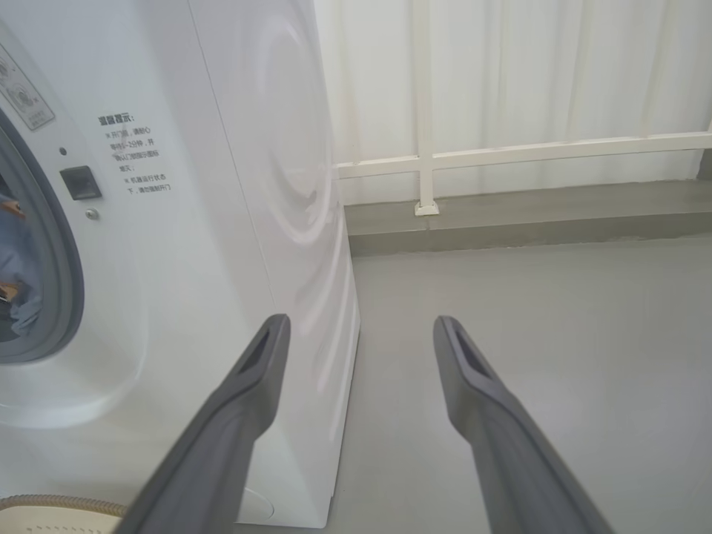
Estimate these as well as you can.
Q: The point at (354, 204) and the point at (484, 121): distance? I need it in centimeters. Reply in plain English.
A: 47.6 centimetres
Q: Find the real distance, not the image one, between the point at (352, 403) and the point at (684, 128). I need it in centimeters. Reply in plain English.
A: Around 123.1 centimetres.
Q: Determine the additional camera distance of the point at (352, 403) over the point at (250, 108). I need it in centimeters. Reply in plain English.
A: 34.1 centimetres.
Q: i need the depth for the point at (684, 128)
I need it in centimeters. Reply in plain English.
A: It's about 106.2 centimetres away.
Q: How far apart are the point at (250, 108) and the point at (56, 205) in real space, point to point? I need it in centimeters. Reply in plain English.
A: Just about 16.5 centimetres.
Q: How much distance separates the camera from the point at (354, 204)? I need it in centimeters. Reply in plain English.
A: The depth is 129.5 centimetres.
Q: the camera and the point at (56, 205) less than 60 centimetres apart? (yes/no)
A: Yes.
